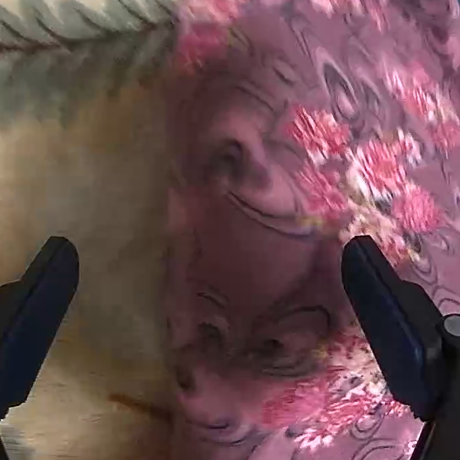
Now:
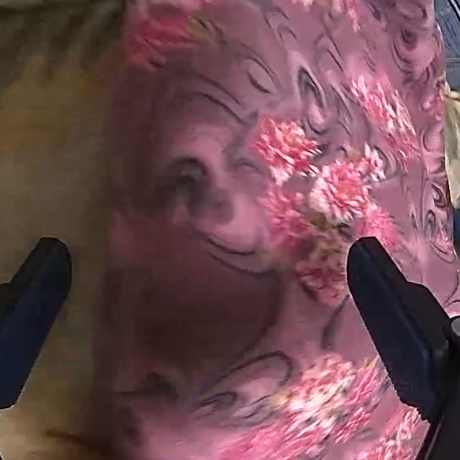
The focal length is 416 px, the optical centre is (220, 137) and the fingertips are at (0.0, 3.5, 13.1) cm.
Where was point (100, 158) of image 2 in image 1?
[163, 154]
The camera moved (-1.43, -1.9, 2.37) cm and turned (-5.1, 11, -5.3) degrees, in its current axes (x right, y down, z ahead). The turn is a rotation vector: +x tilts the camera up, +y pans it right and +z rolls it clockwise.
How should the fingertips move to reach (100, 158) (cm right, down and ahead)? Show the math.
Same point in image 1: (163, 154)
Lens distortion: small
With the camera's turn undone = (163, 154) rotated by (5.1, -11, 5.3) degrees = (79, 107)
Parallax in y = 107 - 158 = -51 px
Pixels from centre = 107 - 137 = -30 px
Depth = (focal length * move down - pixels from centre * move ahead) / parallax = (416 * (-1.9) - (-30) * 2.37) / (-51) = (-790.4 - (-71.1)) / (-51) = -719.3 / (-51) = 14.1 cm
Right of the camera = (x - centre x) * depth / focal length = (100 - 220) * 14.1 / 416 = -4.1 cm
Down from the camera = (y - centre y) * depth / focal length = (158 - 137) * 14.1 / 416 = 0.7 cm
Offset = (right, down, depth) - fingertips = (-4.1, 0.7, 14.1) - (0.0, 3.5, 13.1) = (-4.1, -2.8, 1.0) cm
Between the fingers? no
